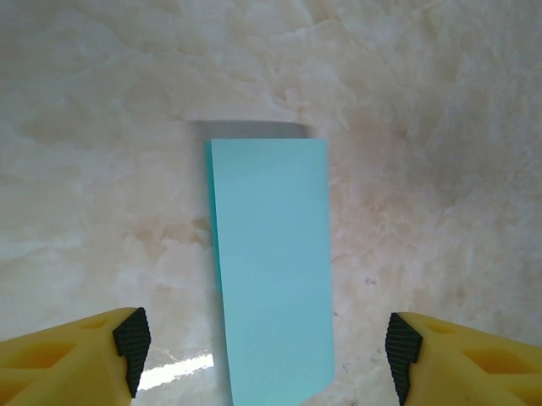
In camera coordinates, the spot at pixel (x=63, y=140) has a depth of 7.0 inches.
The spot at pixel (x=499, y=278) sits 18.0 inches from the camera.
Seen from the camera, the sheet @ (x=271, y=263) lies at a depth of 9.5 inches.
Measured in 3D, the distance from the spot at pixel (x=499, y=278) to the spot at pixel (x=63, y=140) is 21.0 inches.
